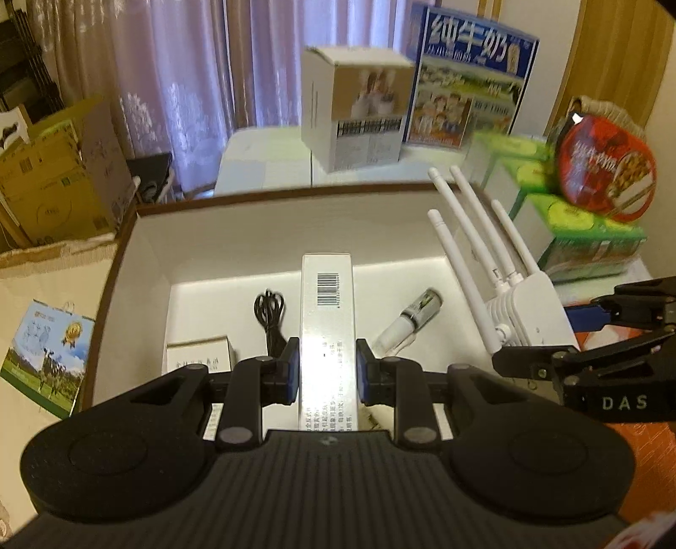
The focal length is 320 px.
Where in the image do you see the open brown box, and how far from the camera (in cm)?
(127,237), 23.4 cm

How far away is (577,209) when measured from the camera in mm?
319

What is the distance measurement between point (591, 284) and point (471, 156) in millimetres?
284

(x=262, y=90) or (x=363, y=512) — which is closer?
(x=363, y=512)

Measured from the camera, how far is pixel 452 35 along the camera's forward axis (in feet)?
1.267

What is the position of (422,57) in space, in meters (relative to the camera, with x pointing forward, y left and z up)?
(0.426, -0.157, 0.352)

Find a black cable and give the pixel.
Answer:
[268, 313]

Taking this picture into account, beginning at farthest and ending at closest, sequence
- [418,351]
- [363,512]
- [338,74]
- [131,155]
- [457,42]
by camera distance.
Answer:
[131,155] > [457,42] > [338,74] > [418,351] > [363,512]

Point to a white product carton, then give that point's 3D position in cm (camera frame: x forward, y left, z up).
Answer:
(359,110), at (41.2, -4.4, 22.6)

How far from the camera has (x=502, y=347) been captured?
0.505 ft

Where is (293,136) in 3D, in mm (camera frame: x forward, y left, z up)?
(559, 67, 248)

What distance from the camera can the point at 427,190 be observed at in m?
0.291

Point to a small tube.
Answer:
[414, 317]

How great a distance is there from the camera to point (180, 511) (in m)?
0.036

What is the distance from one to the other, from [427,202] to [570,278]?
259 millimetres

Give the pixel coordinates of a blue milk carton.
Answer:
[469,80]

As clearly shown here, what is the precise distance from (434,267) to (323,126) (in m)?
0.260

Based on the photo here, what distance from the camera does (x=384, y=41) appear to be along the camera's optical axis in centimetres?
109.7

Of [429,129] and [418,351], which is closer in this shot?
[418,351]

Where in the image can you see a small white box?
(199, 359)

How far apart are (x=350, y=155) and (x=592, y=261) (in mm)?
398

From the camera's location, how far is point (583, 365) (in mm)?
100

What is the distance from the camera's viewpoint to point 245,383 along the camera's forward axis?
3.37 inches
